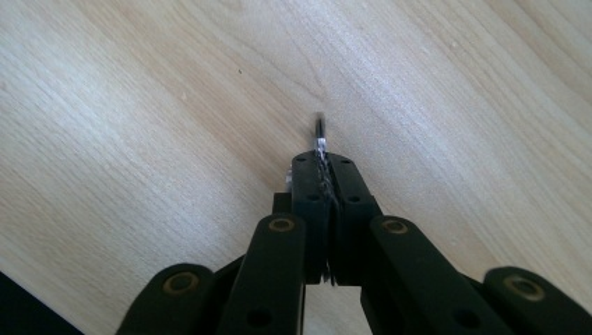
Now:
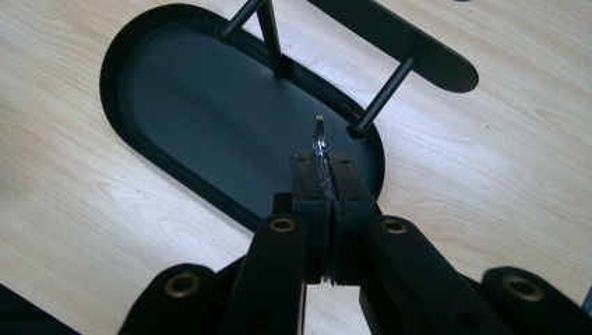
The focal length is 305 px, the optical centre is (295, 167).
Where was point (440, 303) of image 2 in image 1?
on the gripper
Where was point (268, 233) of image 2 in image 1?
on the gripper
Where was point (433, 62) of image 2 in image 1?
moved
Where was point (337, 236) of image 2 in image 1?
on the gripper
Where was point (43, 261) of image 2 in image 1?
out of view
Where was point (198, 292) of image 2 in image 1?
on the gripper
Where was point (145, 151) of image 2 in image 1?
out of view
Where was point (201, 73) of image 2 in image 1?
out of view
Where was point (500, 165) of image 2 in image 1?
out of view
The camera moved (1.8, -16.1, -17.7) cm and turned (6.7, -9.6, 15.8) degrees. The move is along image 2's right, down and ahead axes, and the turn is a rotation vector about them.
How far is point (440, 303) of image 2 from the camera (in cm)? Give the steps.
In image 1: it moves with the camera, so can't triangulate
Estimated depth ≈ 5.0 cm
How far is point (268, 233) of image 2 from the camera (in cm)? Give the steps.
In image 1: it moves with the camera, so can't triangulate
Estimated depth ≈ 7.1 cm
